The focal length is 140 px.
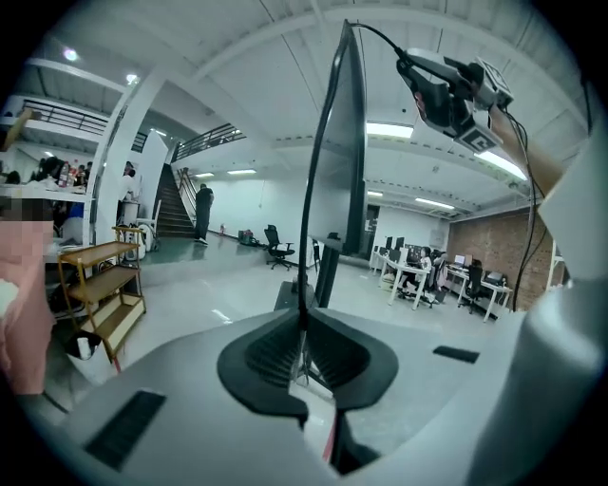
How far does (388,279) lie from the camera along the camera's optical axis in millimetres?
3132

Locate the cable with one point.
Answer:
(304, 324)

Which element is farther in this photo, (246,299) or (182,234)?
(182,234)

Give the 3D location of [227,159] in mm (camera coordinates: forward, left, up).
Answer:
(3855, 2338, 2565)

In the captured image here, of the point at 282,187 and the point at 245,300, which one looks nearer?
the point at 245,300

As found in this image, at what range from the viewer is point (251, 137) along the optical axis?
2292 mm

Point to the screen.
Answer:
(344,172)

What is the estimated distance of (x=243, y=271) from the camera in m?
2.781

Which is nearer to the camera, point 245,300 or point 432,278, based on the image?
point 245,300

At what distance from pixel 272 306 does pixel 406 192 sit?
4.621m

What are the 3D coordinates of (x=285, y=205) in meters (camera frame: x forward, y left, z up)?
(4.052, 0.477, 1.038)

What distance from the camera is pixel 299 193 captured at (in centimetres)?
390.8

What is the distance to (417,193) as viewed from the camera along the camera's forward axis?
3.505 metres

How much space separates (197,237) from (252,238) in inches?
61.62

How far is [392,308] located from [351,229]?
279.4 cm

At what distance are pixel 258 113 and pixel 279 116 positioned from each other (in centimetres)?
37.0

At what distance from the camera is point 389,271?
133.21 inches

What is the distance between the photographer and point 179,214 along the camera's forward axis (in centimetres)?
348.6

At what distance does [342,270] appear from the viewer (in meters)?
4.638
